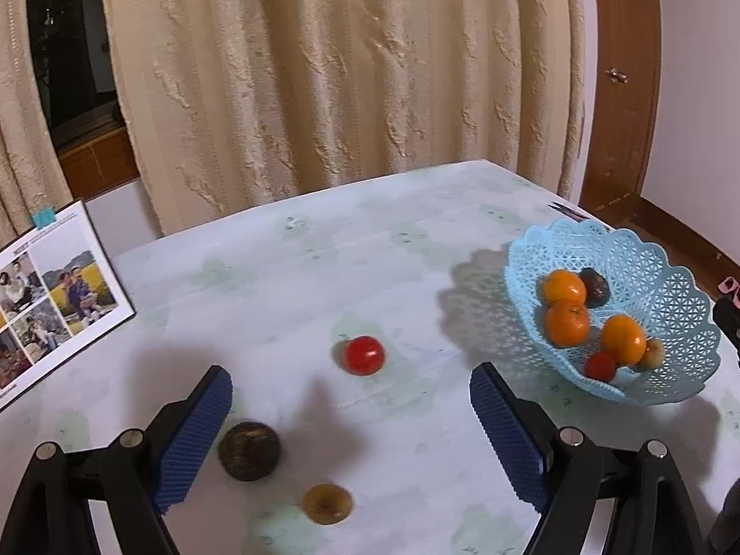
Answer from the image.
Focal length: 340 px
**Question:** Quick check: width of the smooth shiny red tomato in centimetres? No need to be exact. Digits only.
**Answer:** 3

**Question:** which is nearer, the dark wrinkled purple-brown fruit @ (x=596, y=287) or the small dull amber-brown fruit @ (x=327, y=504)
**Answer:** small dull amber-brown fruit

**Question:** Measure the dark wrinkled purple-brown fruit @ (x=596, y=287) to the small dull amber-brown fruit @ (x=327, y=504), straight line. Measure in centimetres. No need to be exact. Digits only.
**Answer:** 28

